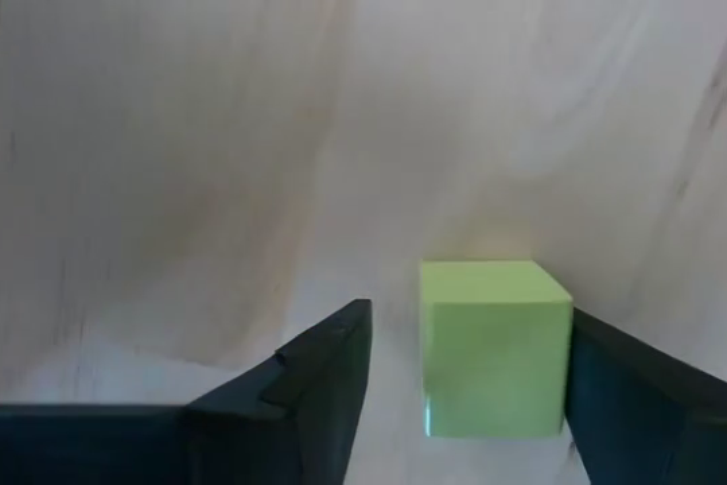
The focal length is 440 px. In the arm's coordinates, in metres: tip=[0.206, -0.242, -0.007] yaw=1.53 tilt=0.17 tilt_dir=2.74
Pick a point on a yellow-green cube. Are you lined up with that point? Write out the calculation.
Yellow-green cube: at (496, 305)
Spot straight below the gripper: (466, 322)
Offset right in the picture ≈ 0.002 m
Offset up in the picture ≈ 0.013 m
Picture right, in the arm's axes = (cos(yaw), sin(yaw)) = (cos(1.53), sin(1.53)) = (0.041, 0.999)
Picture up, in the arm's axes = (-sin(yaw), cos(yaw)) = (-0.999, 0.041)
Move = offset right · picture right + offset up · picture up = 0.002 · (0.041, 0.999) + 0.013 · (-0.999, 0.041) = (-0.013, 0.003) m
Target = tip + move = (0.206, -0.242) + (-0.013, 0.003) = (0.193, -0.239) m
Length of the move = √((-0.013)² + 0.003²) = 0.013 m
Lined up (within 0.02 m)? 0.013 < 0.02, so yes
